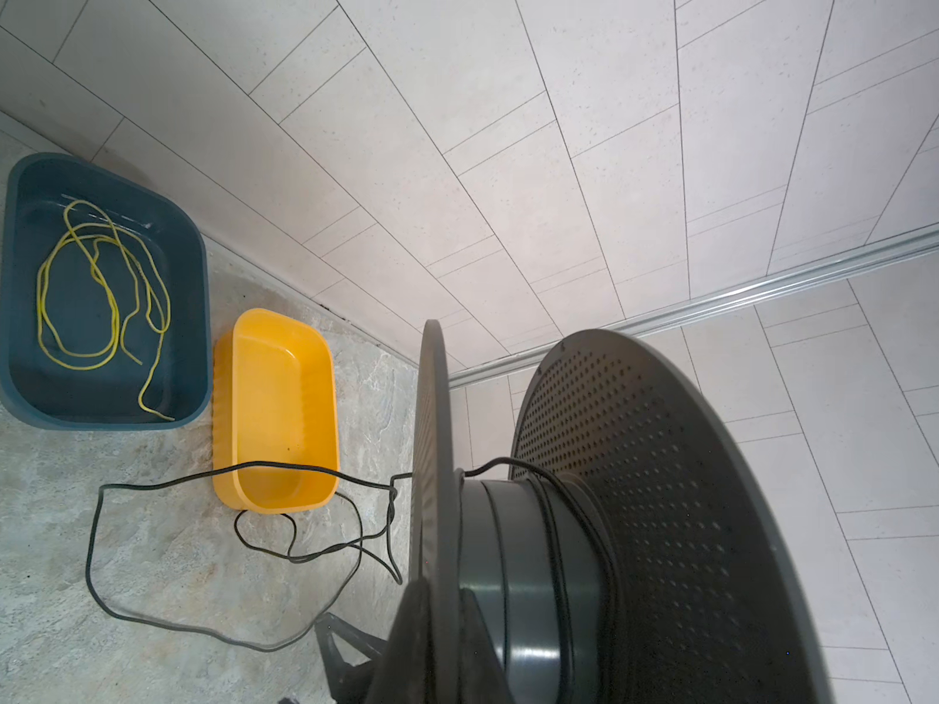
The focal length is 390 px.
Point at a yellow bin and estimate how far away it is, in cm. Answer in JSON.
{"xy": [275, 382], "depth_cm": 58.1}
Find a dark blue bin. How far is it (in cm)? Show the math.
Location: (60, 399)
Endpoints: (103, 429), (110, 172)
Size in pixels = √((110 − 103)² + (429 − 172)²) = 257 px
True size ≈ 24.0 cm
Depth = focal length × true size ÷ size in pixels = 390 × 24.0 ÷ 257 = 36.4 cm
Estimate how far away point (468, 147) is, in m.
0.477
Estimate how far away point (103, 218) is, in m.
0.423
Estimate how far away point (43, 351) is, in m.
0.359
